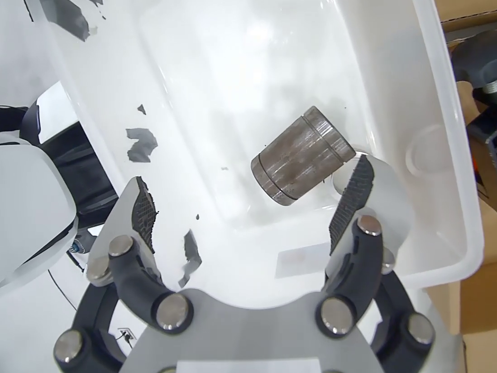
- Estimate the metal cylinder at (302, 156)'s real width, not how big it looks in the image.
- ~48 millimetres
